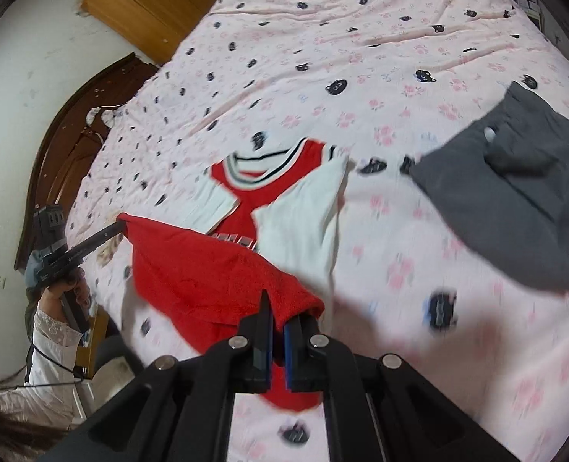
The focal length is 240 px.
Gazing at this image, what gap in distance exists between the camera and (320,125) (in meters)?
0.242

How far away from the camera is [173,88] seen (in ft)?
2.261

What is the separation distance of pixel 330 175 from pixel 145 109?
1.020 metres

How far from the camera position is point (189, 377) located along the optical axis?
61mm

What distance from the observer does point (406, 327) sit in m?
0.129

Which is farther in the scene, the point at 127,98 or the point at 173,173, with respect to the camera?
the point at 127,98

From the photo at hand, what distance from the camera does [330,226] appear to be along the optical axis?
0.623ft

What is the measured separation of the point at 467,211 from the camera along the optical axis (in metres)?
0.135

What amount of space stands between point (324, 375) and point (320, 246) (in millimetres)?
129

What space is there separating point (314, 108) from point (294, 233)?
6.60 inches

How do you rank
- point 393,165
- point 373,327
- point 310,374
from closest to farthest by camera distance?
1. point 310,374
2. point 373,327
3. point 393,165

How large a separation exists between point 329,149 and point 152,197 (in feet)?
1.330

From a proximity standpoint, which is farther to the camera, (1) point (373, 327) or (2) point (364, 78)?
(2) point (364, 78)

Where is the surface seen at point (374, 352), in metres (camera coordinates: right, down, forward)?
(0.061, 0.081, 0.133)

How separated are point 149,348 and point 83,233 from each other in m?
0.938

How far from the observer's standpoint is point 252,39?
53.1cm

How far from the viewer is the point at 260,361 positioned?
0.230ft

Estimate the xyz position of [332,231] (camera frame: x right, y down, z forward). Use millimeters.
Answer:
(39, 0, 188)

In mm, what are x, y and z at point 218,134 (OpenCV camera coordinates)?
(-116, -172, 379)

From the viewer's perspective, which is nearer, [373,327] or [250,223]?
[373,327]

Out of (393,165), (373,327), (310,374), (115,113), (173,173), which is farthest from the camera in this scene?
(115,113)

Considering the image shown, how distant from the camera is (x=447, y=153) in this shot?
0.157 metres

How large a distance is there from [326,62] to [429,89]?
171 mm
